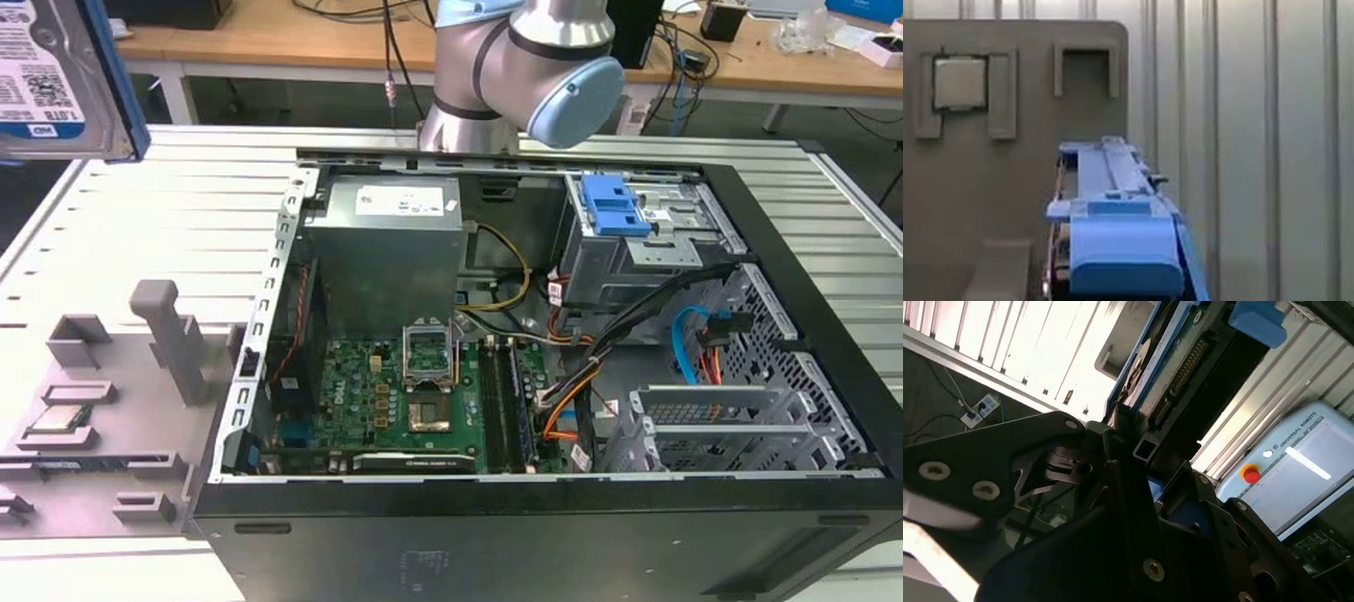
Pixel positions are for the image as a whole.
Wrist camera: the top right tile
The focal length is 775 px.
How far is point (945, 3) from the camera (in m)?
0.51
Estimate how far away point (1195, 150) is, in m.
0.51
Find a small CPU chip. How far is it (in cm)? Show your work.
Location: (958, 82)
Edge pixels: (959, 57), (959, 111)
Apparent size = 111 - 57 = 54 px
Actual size ≈ 3.4 cm
Depth = focal length * actual size / apparent size = 775 * 3.4 / 54 = 48.8 cm
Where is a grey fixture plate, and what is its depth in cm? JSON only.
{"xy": [963, 191], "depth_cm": 49.4}
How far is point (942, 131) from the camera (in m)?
0.49
